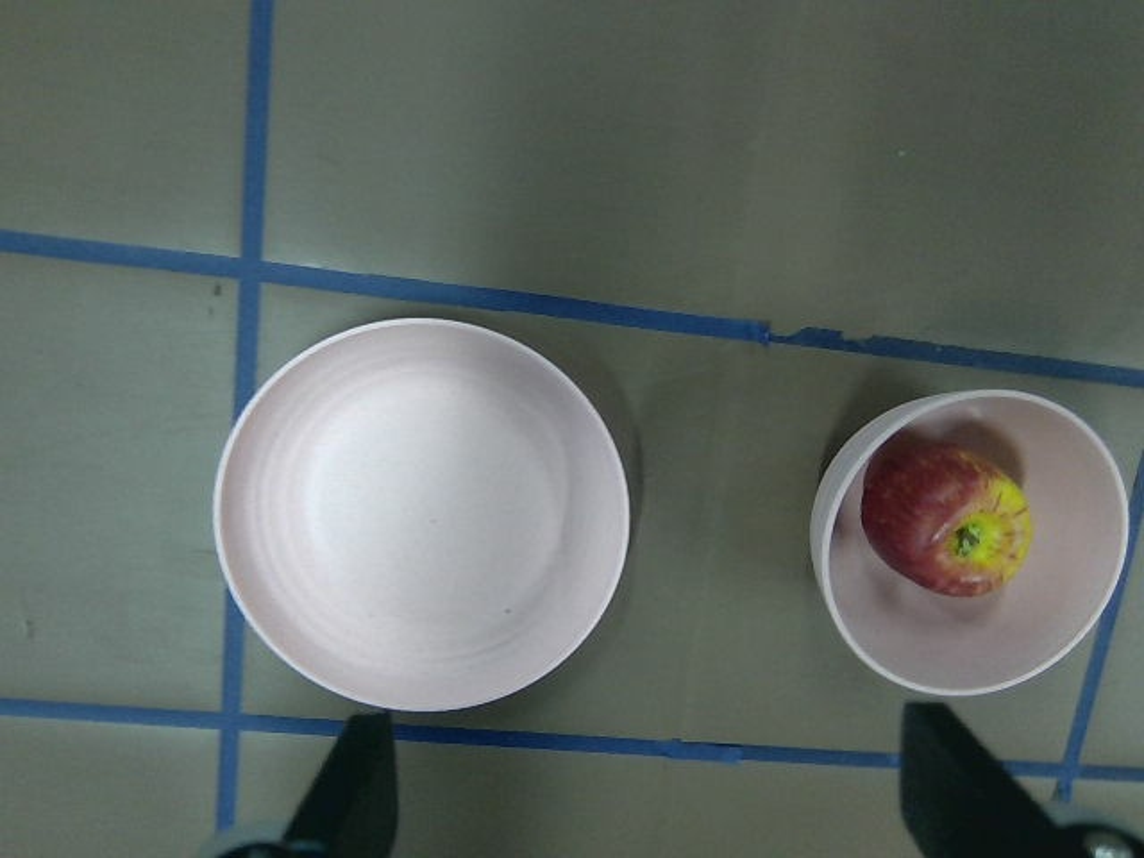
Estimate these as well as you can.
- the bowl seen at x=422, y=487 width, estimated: 7.8 in.
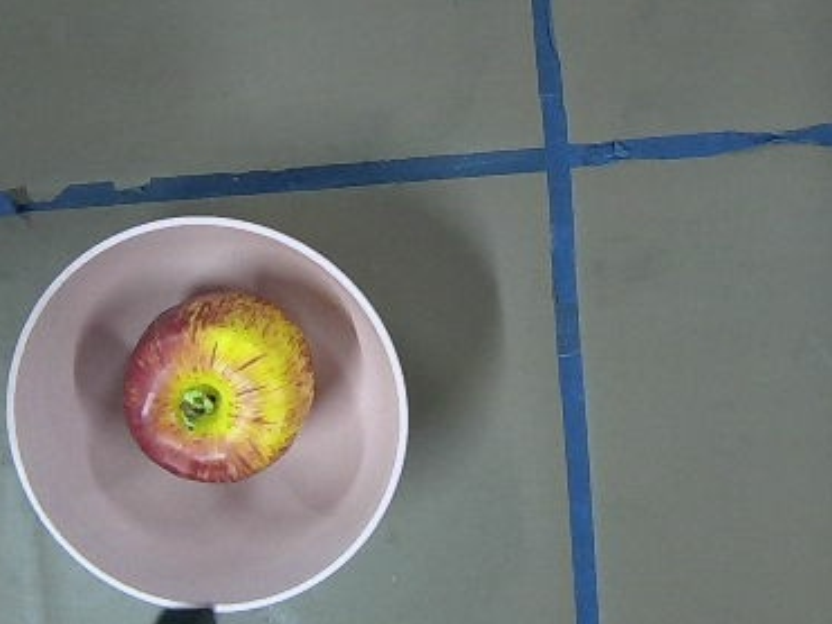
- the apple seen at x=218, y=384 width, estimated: 2.7 in.
